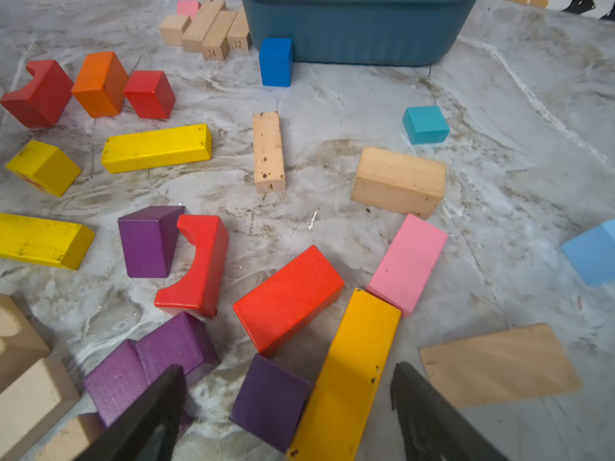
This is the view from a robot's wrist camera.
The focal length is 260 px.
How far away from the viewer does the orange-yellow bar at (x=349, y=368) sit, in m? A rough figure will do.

0.14 m.

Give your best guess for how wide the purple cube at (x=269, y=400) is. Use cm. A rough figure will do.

My estimate is 3 cm.

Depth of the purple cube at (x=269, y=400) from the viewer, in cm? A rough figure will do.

Maybe 12 cm.

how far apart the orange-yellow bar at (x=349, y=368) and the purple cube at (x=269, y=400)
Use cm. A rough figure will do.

Roughly 5 cm.

